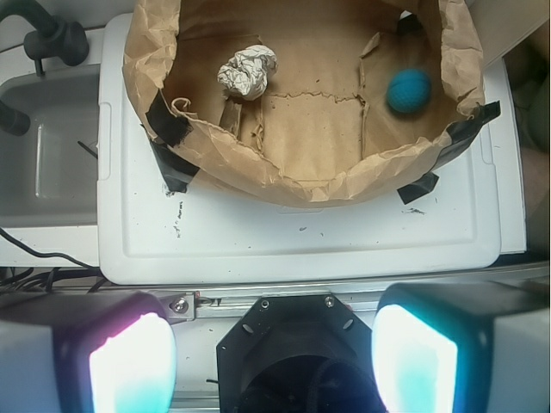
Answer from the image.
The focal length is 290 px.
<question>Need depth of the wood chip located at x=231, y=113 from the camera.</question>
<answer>The wood chip located at x=231, y=113 sits about 27.5 cm away.</answer>
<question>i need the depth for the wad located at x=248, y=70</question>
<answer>The camera is 24.7 cm from the wad located at x=248, y=70.</answer>
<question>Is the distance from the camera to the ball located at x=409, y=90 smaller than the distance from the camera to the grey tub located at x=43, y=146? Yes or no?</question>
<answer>yes</answer>
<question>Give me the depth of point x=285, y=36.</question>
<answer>It's about 29.6 cm away.</answer>
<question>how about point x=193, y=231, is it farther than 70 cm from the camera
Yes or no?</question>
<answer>no</answer>
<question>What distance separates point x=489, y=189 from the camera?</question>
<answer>Point x=489, y=189 sits about 28.0 cm away.</answer>
